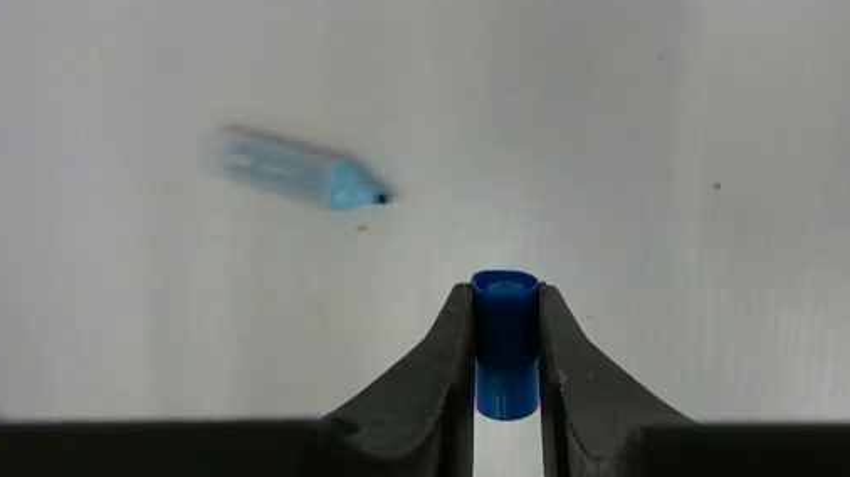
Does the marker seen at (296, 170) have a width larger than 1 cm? yes
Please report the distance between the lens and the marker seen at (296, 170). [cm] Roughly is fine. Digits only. 30
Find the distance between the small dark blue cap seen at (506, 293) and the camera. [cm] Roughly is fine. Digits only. 14
